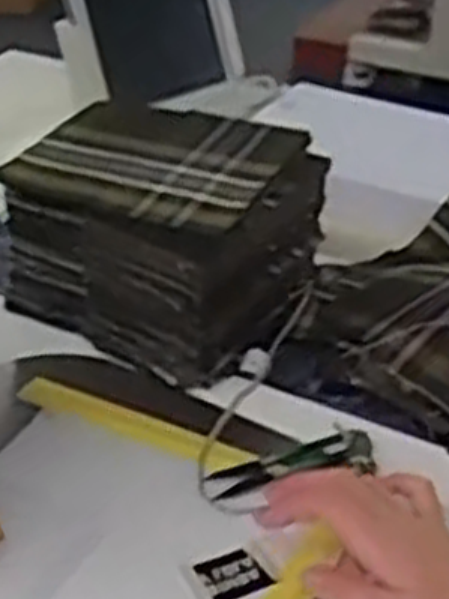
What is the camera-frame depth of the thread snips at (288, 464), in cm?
72.1
